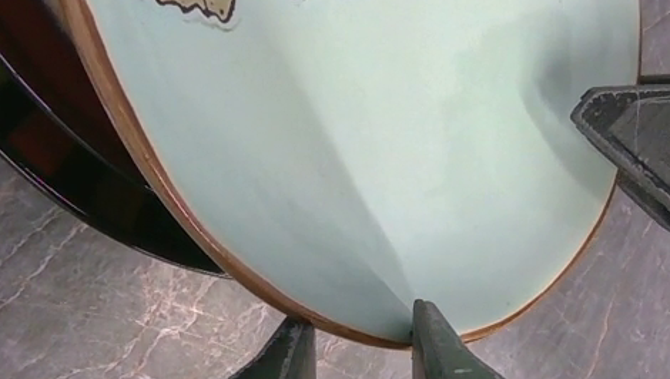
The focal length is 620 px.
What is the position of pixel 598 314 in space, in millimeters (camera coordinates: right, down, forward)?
(149, 70, 334)

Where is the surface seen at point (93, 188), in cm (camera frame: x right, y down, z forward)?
(-5.6, 0.0, 14.9)

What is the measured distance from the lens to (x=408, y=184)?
6.61 inches

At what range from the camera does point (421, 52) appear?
6.85 inches

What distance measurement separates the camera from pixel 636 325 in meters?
0.361

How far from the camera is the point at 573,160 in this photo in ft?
0.652

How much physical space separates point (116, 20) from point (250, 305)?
117mm

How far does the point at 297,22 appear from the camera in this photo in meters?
0.149

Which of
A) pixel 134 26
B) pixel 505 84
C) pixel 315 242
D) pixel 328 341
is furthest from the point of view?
pixel 328 341

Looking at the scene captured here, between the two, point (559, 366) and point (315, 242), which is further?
point (559, 366)

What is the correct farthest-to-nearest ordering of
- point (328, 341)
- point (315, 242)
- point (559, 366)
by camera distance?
1. point (559, 366)
2. point (328, 341)
3. point (315, 242)

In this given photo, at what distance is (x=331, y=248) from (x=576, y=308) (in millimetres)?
226

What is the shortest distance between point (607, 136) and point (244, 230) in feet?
0.413

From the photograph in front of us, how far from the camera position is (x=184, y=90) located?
12.1 cm

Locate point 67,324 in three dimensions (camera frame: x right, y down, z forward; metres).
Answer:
(-0.074, 0.038, 0.175)

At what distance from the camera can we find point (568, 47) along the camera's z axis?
7.95 inches

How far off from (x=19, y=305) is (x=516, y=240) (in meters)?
0.141

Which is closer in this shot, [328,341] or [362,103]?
[362,103]

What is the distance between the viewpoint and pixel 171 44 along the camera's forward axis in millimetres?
121

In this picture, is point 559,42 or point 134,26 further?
point 559,42

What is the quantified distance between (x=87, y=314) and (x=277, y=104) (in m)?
0.087

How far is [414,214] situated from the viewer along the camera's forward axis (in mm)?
167

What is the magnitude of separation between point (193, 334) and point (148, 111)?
0.103 m
